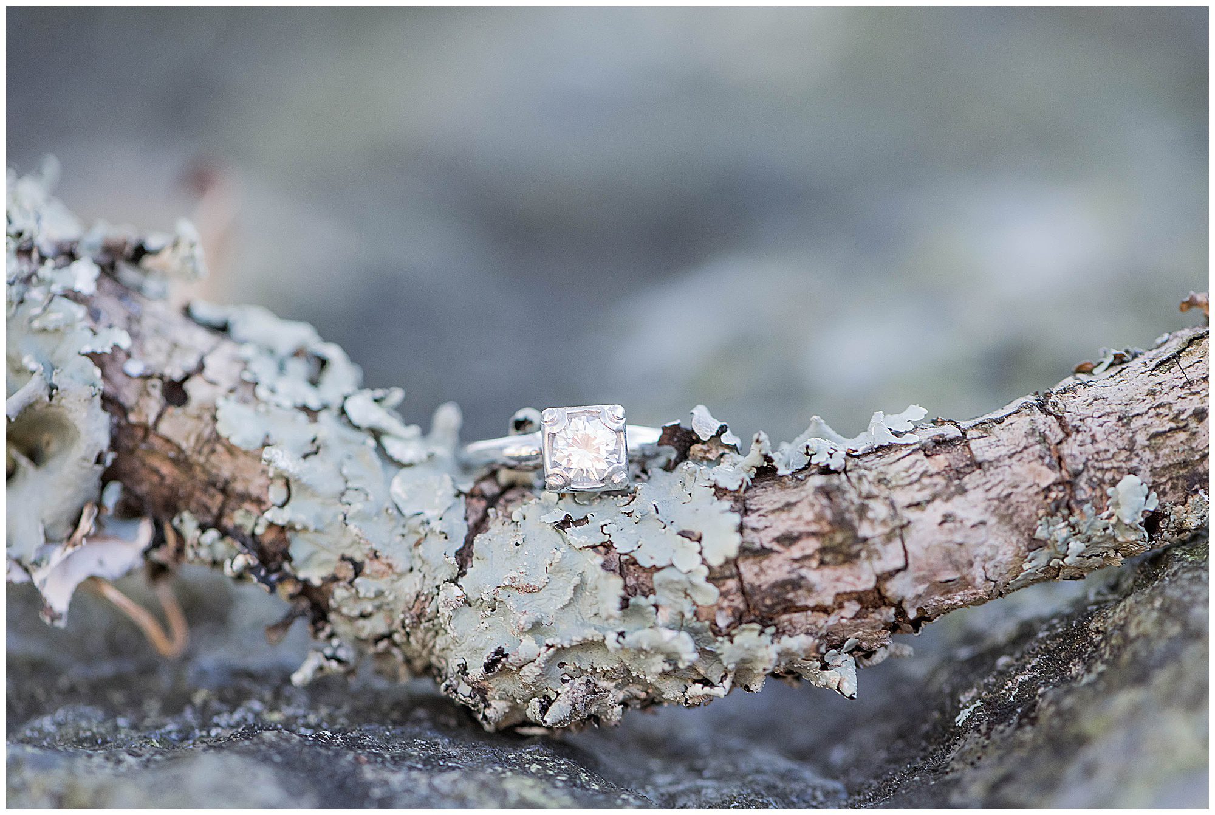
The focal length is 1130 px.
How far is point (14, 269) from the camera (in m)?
0.121
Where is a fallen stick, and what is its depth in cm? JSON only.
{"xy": [517, 543], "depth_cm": 11.3}
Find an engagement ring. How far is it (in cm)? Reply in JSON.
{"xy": [570, 447], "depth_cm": 11.2}
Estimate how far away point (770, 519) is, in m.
0.106
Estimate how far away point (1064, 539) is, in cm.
10.4
